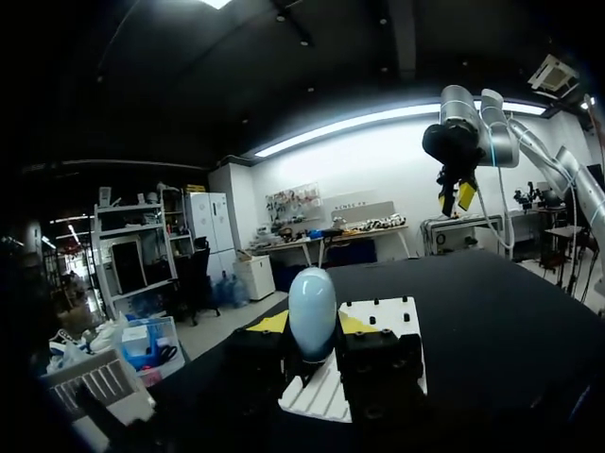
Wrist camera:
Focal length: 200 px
- What's the camera's distance to the spot at pixel (368, 268)?
- Approximately 2.4 ft
- What's the camera's distance to the spot at pixel (253, 88)?
- Approximately 8.1 ft
- What's the camera's distance to the spot at pixel (429, 308)?
- Approximately 1.1 ft
- What's the camera's distance to the spot at pixel (430, 241)?
- Approximately 7.4 ft
- What's the camera's distance to the spot at pixel (310, 158)?
- Approximately 11.5 ft
- What's the camera's distance to the spot at pixel (478, 252)?
- Approximately 1.8 ft
- Let me know the depth of the spot at pixel (401, 235).
- Approximately 8.6 ft
- distance from the spot at pixel (401, 235) to the spot at pixel (253, 88)?
- Approximately 10.7 ft
